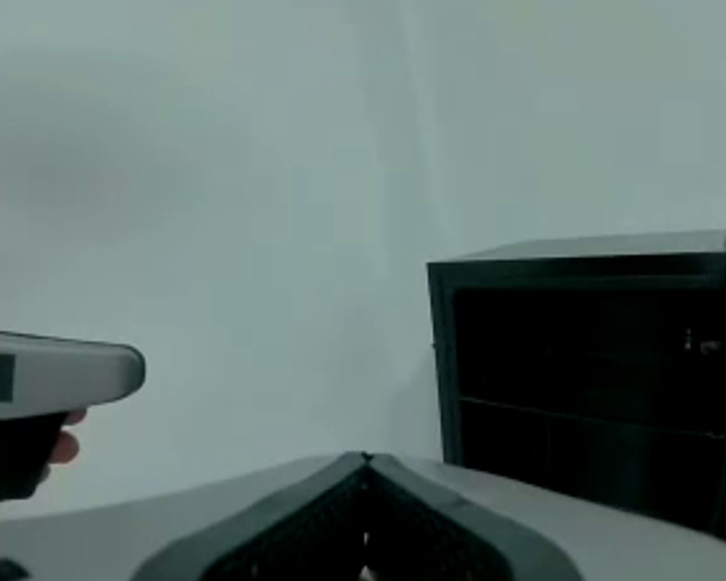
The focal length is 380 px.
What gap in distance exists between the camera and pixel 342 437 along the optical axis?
835mm

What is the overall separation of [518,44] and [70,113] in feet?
2.627

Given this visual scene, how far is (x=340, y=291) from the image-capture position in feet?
2.754

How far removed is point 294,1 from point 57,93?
545mm

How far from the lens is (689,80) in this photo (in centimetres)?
46.0

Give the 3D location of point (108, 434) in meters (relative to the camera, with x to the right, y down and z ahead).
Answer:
(-0.387, 0.221, 0.511)

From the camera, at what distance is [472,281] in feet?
1.476

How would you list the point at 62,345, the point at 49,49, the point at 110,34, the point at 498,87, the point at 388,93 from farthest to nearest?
the point at 388,93 → the point at 498,87 → the point at 110,34 → the point at 49,49 → the point at 62,345

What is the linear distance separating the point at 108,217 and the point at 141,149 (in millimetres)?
123

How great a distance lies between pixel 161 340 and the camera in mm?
578

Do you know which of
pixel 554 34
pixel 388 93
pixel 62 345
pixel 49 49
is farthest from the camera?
pixel 388 93

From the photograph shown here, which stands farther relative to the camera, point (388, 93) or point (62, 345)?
point (388, 93)

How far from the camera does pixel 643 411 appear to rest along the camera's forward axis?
0.356 metres

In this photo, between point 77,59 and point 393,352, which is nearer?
point 77,59

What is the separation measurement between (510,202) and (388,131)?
0.325 meters

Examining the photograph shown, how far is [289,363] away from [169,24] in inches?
26.29

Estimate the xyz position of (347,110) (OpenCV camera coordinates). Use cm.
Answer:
(-3.7, -42.0, 84.6)

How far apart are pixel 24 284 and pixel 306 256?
19.55 inches

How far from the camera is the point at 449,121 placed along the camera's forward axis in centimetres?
79.6

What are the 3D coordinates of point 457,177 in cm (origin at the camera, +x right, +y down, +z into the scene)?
(20.8, -25.0, 81.3)

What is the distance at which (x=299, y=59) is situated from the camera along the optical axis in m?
0.749

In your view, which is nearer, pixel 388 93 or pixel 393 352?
pixel 388 93

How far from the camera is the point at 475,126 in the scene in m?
0.756
